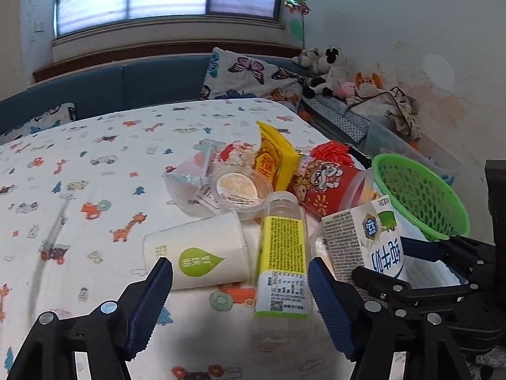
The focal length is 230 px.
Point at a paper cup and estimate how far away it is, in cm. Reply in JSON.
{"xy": [206, 251], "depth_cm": 17.4}
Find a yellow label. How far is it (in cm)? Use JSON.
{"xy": [282, 239], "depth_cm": 19.4}
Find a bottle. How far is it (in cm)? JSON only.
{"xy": [282, 318], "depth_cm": 14.1}
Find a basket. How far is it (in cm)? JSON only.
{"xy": [417, 191], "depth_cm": 47.4}
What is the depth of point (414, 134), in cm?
83.4
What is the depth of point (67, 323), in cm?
6.4
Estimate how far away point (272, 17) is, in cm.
169.7
